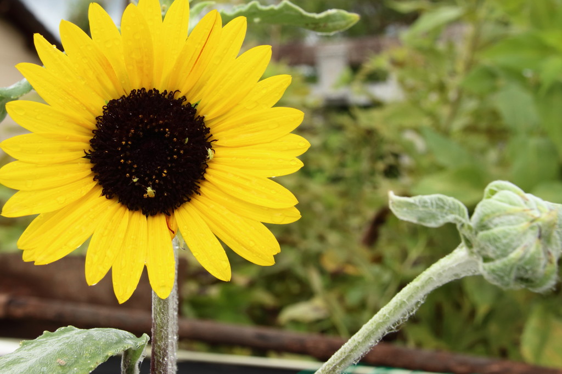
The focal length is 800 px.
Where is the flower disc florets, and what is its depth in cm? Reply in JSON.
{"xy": [150, 151], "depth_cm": 24.9}
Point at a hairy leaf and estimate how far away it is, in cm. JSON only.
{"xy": [428, 209], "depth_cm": 23.9}
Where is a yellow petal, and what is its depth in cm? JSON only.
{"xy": [250, 208], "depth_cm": 23.0}
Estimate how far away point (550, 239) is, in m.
0.220
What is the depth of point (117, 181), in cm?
23.6
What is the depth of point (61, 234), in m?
0.220
